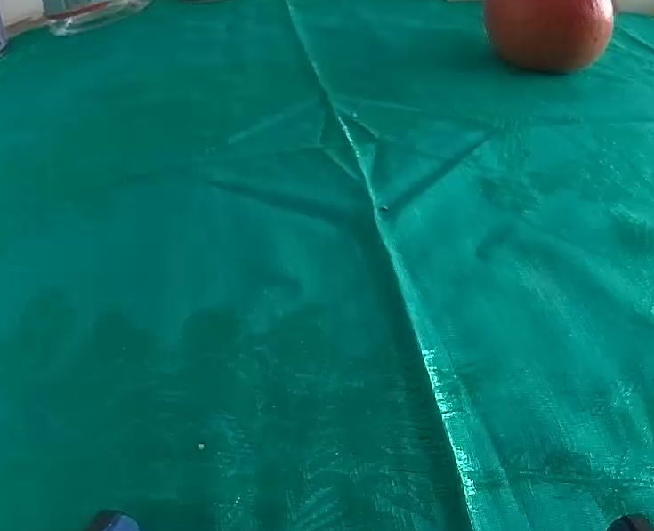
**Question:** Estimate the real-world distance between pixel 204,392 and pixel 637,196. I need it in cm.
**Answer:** 17.0 cm

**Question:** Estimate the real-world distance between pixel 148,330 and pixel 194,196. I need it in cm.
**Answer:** 6.3 cm

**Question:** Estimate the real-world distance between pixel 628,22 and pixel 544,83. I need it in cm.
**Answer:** 18.7 cm

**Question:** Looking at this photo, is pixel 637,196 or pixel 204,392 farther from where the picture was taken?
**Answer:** Pixel 637,196

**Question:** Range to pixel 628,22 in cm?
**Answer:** 35.6 cm

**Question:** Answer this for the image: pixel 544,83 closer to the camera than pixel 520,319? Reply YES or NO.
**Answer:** NO

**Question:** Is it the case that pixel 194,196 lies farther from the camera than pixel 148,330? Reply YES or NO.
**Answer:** YES

